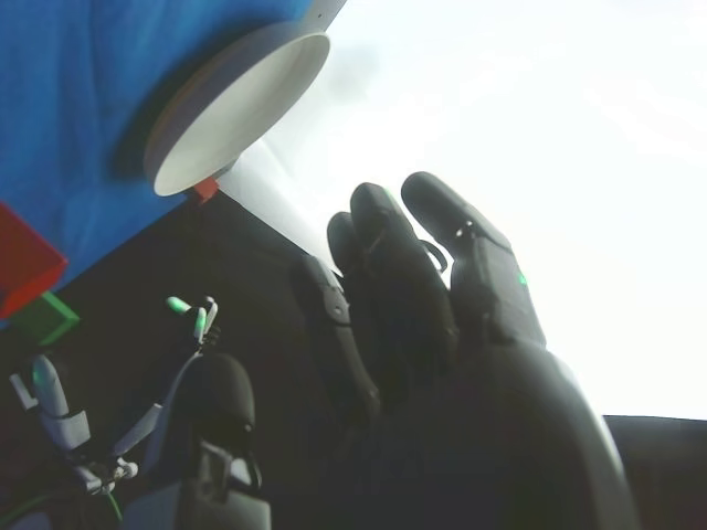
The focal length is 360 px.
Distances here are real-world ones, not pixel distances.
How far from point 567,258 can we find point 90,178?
534 millimetres

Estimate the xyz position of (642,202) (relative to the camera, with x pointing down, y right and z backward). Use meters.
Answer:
(-0.090, 0.300, -0.410)

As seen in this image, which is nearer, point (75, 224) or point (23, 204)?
point (23, 204)

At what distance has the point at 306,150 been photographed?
54.3 centimetres

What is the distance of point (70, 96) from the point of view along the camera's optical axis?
164 millimetres

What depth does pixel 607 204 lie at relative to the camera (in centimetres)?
43.0

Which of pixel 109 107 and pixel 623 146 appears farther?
pixel 623 146

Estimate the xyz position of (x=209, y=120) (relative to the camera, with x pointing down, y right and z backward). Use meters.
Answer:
(-0.152, -0.159, -0.341)

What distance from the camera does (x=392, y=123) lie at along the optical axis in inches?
18.16

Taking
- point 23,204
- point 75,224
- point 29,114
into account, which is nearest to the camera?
point 29,114

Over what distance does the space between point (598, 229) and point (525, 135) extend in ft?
0.514

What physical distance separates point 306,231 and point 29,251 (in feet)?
1.612

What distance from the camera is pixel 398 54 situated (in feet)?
1.294

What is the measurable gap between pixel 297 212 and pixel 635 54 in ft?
1.608

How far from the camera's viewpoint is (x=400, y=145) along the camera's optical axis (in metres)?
0.481

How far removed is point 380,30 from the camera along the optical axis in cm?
38.0

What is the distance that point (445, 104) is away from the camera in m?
0.418

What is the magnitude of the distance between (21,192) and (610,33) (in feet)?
1.463

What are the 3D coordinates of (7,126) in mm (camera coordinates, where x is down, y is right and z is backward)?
(-66, -157, -148)

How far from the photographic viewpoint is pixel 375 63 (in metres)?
0.412

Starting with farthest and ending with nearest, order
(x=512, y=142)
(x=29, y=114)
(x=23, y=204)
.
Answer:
(x=512, y=142) > (x=23, y=204) > (x=29, y=114)

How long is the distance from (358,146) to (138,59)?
347 millimetres

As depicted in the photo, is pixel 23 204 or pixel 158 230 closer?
pixel 23 204
